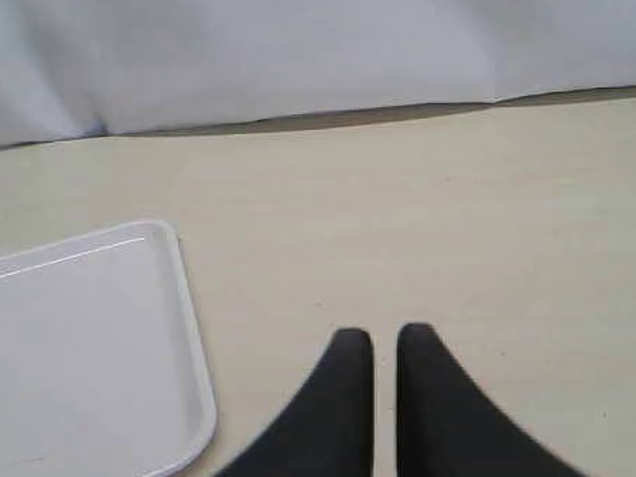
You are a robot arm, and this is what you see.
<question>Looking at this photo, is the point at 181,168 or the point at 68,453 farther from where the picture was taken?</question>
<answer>The point at 181,168.</answer>
